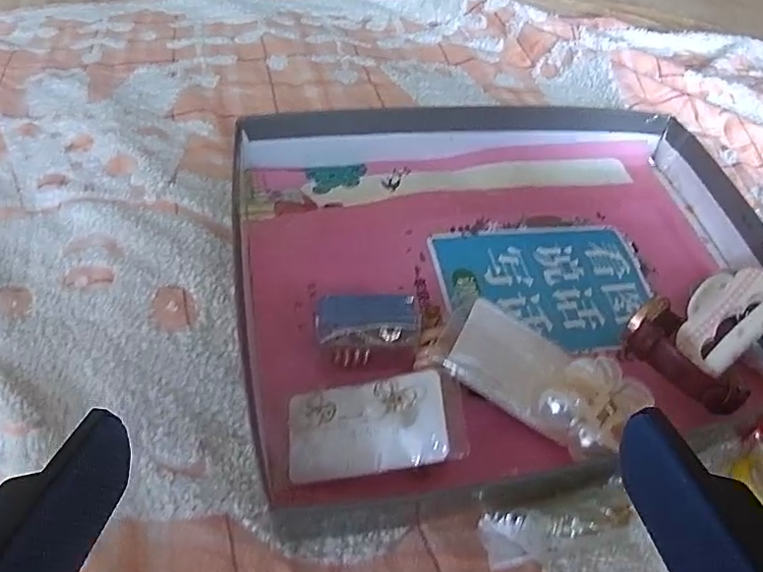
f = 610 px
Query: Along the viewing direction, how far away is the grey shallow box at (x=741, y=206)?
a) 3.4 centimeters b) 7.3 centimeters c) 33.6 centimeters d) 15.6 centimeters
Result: c)
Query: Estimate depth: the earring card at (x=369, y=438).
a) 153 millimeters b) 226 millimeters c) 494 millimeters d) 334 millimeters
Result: b)
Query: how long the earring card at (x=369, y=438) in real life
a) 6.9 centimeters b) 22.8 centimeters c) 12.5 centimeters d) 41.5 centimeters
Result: a)
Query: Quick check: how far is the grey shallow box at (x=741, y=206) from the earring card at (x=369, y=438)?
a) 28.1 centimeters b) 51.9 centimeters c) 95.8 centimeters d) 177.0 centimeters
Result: a)
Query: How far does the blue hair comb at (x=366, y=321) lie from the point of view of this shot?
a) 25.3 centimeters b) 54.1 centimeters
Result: a)
